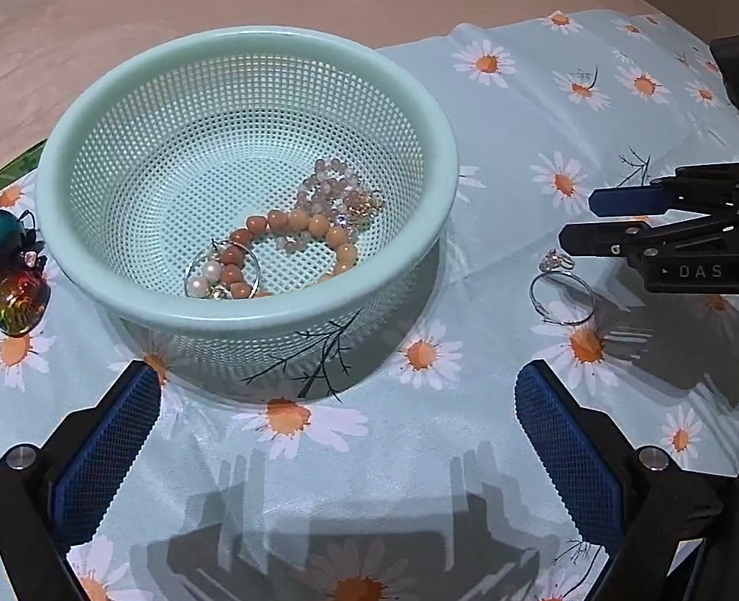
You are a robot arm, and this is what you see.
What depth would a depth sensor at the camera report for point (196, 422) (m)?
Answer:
roughly 0.20m
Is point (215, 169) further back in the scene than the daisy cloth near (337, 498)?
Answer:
yes
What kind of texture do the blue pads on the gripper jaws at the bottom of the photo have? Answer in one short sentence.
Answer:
The blue pads have a bumpy texture of small raised dots.
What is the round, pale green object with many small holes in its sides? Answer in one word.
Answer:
Basket
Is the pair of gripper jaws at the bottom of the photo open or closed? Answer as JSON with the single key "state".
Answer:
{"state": "open"}
